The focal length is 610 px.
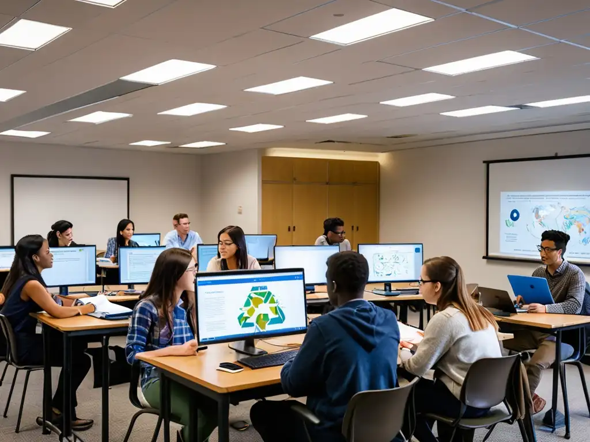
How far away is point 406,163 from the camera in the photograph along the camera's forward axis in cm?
1048

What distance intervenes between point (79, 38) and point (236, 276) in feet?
6.37

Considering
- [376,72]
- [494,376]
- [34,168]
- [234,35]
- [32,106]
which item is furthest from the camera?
[34,168]

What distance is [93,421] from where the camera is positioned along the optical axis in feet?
13.7

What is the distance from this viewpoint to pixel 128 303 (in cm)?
541

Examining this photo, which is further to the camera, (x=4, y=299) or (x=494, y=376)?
(x=4, y=299)

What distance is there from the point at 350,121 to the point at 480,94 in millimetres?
1980

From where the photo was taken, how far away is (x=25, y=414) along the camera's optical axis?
14.4 ft

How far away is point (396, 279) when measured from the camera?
562 centimetres

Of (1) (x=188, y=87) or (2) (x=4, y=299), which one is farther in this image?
(1) (x=188, y=87)

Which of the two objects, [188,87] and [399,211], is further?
[399,211]

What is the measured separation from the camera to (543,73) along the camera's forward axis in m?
4.75

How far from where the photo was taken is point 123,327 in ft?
12.6

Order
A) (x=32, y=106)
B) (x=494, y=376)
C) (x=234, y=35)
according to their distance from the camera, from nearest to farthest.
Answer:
(x=494, y=376), (x=234, y=35), (x=32, y=106)

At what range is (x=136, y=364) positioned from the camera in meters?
3.04

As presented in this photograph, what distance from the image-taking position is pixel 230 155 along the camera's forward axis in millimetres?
11141

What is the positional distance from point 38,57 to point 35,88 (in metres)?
1.20

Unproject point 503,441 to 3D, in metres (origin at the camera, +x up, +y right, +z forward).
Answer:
(-1.43, 1.35, 3.94)

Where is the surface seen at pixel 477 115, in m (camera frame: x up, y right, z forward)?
(1.20, 2.08, 6.93)

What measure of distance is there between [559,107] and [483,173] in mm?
2772

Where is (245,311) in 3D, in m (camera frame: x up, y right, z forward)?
(-0.45, -0.25, 3.03)

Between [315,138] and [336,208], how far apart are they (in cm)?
209

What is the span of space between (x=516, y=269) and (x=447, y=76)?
4543 mm
